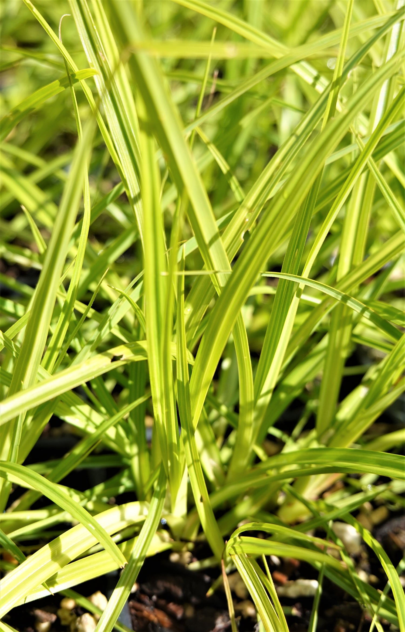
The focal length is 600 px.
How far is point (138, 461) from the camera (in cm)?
17.5
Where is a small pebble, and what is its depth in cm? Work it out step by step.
Pixel: (297, 588)
Opposite edges: (276, 591), (317, 586)
Size in the image = sqrt((317 - 276)^2 + (591 - 586)^2) = 41 px
Physical size ≈ 1.2 cm
Distance from the camera = focal length * physical size / size in the image = 600 * 1.2 / 41 = 17.6 cm
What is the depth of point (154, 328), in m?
0.128
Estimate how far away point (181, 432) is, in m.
0.144
